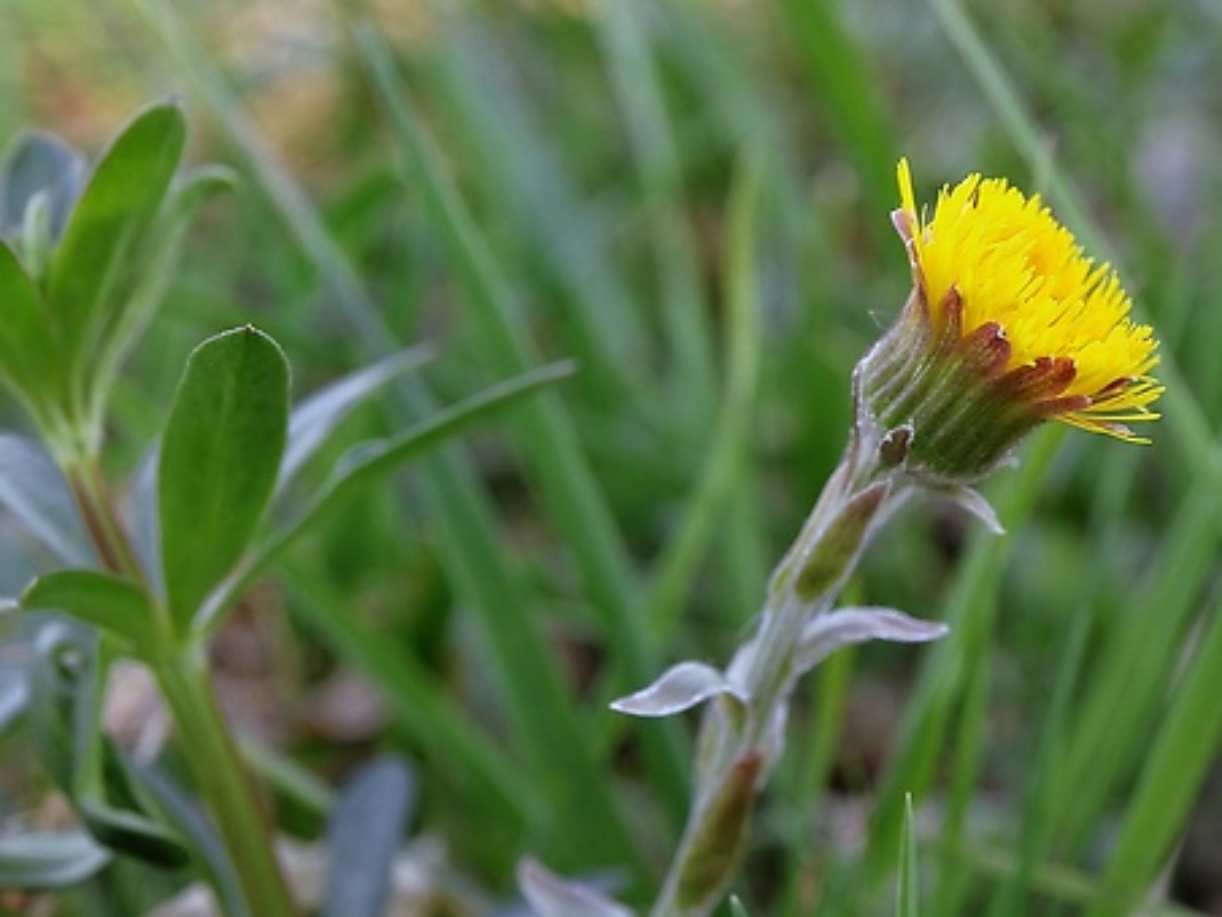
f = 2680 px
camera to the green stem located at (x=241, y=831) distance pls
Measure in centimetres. 19.4 centimetres
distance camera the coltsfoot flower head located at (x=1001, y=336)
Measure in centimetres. 16.3 centimetres
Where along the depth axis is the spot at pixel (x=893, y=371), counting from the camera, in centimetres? 16.8 centimetres
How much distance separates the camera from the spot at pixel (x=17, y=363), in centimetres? 18.5 centimetres
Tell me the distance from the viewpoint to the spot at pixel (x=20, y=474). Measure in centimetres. 18.8 centimetres
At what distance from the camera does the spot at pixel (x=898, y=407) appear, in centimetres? 16.7 centimetres
